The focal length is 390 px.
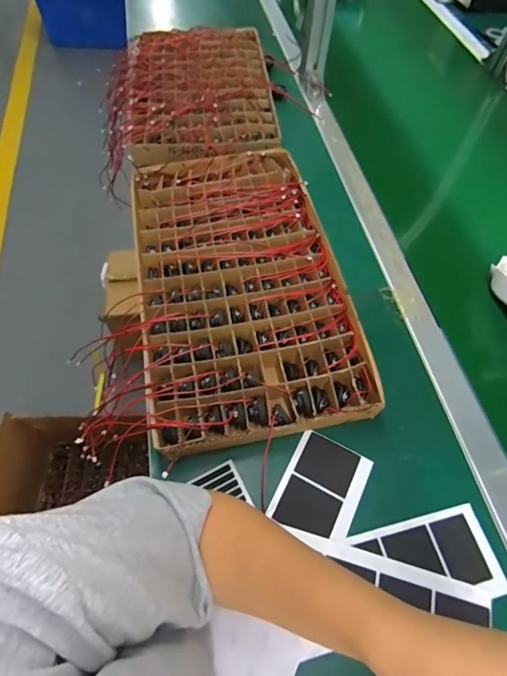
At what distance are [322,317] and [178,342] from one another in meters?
0.175

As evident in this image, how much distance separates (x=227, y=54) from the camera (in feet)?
2.608

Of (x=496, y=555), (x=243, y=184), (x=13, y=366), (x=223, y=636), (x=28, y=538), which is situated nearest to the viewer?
(x=28, y=538)

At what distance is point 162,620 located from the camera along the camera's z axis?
0.242 meters

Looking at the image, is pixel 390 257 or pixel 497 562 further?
pixel 390 257

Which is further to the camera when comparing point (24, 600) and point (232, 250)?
point (232, 250)

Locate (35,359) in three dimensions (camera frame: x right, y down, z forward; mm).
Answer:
(-917, 93, 1651)

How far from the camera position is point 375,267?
0.566 meters

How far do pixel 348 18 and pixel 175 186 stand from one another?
95.1 centimetres

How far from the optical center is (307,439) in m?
0.444

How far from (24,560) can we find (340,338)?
364mm

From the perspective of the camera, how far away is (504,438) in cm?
80.6

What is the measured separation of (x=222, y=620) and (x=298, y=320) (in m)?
0.314

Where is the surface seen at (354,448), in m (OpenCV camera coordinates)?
(0.114, 0.125, 0.442)

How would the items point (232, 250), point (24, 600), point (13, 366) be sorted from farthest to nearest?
point (13, 366) → point (232, 250) → point (24, 600)

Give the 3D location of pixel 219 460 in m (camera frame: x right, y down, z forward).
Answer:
(-0.038, 0.134, 0.431)

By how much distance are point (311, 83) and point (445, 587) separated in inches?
33.62

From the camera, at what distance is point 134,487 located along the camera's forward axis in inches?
12.85

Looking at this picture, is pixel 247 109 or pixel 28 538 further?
pixel 247 109

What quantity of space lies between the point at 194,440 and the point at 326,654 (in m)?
0.220

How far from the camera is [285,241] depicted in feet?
1.755

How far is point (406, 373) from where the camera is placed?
486 millimetres

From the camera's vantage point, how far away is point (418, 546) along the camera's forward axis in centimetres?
39.1
